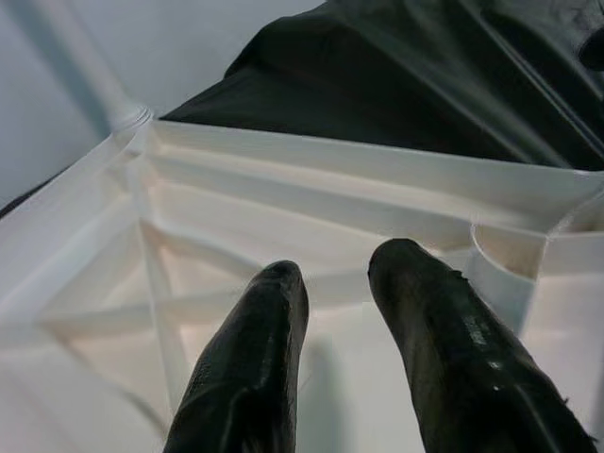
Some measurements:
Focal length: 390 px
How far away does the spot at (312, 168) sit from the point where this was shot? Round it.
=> Around 28 centimetres.
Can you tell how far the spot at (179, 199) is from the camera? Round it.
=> Around 31 centimetres.
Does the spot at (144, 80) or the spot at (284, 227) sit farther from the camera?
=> The spot at (144, 80).
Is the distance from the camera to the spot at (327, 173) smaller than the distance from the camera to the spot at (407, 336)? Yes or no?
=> No.
